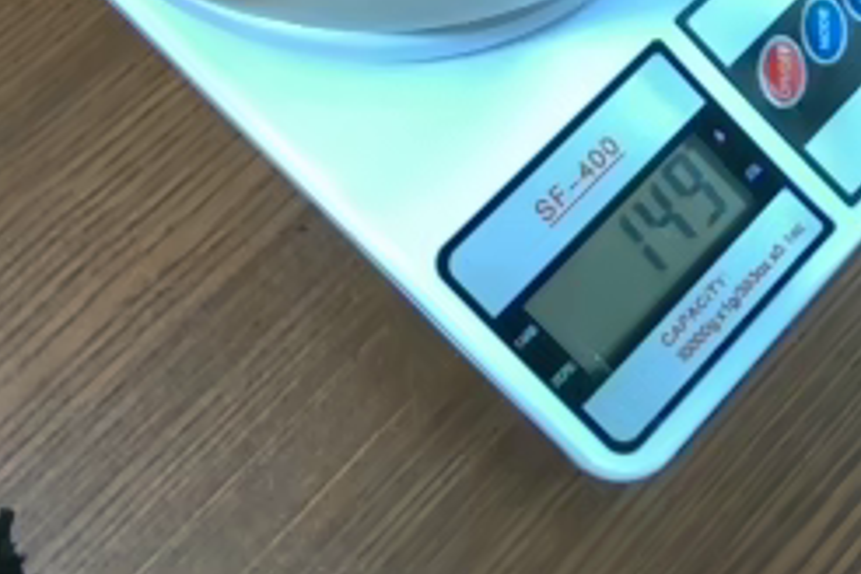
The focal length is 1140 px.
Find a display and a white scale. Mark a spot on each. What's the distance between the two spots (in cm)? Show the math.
Display: pixel (656, 239), depth ~ 23.6 cm
White scale: pixel (607, 183), depth ~ 23.5 cm
Offset across the image ~ 1.5 cm
Depth offset = 23.6 - 23.5 = 0.1 cm
Total distance = sqrt(offset across the image**2 + depth offset**2) = sqrt(1.5**2 + 0.1**2) = 1.5 cm
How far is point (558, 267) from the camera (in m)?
0.230
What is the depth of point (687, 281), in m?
0.236
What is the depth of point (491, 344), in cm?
22.5
